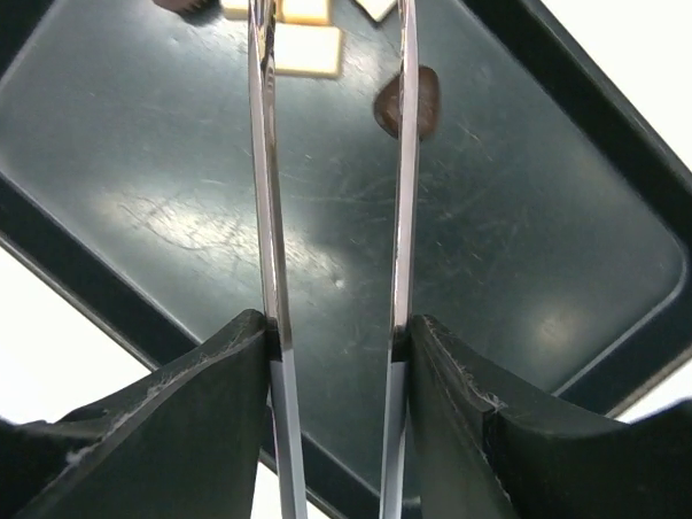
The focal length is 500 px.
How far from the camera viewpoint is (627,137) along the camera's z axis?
218 millimetres

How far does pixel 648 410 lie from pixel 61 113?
34.0 centimetres

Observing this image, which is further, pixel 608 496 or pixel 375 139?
pixel 375 139

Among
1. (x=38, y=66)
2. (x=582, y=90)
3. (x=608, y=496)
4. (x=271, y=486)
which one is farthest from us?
(x=271, y=486)

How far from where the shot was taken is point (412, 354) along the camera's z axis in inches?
5.05

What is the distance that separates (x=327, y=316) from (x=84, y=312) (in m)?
0.119

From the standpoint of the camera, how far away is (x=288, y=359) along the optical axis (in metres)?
0.132

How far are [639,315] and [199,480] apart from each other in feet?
0.819

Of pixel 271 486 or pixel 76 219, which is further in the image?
pixel 271 486

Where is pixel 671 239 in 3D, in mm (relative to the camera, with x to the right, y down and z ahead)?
(162, -10, 245)

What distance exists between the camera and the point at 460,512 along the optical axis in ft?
0.261

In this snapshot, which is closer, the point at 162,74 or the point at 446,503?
the point at 446,503

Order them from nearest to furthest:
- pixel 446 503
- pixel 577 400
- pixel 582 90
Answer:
pixel 446 503 → pixel 582 90 → pixel 577 400

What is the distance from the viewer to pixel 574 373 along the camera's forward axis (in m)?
0.265

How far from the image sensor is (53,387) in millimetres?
280

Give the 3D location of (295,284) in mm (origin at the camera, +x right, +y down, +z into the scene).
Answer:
(-26, 13, 258)

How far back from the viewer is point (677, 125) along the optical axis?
0.758 feet

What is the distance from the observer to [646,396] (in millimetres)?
265

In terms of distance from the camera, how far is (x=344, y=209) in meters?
0.247

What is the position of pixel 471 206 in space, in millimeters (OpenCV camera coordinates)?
(61, -26, 244)

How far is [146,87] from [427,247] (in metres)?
0.156

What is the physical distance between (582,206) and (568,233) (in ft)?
0.048
